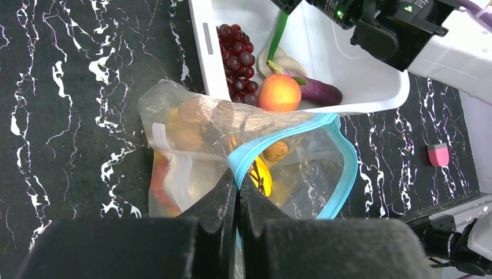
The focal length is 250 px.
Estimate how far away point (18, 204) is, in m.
0.32
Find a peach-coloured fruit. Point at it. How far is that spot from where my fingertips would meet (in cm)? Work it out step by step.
Where the fingertips would meet: at (238, 173), depth ≈ 14.9 cm
Peach-coloured fruit: at (279, 95), depth ≈ 38.7 cm
Ahead = object depth - fingertip depth = 38.7 - 14.9 = 23.8 cm
Right of the fingertips ≈ 6.0 cm
Down from the fingertips ≈ -9.0 cm
Straight-line distance = √(ahead² + right² + down²) = √(23.8² + 6.0² + (-9.0)²) = 26.1 cm
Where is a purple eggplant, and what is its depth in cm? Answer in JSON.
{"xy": [322, 93], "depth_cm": 44.8}
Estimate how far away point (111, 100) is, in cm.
37.0
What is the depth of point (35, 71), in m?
0.34
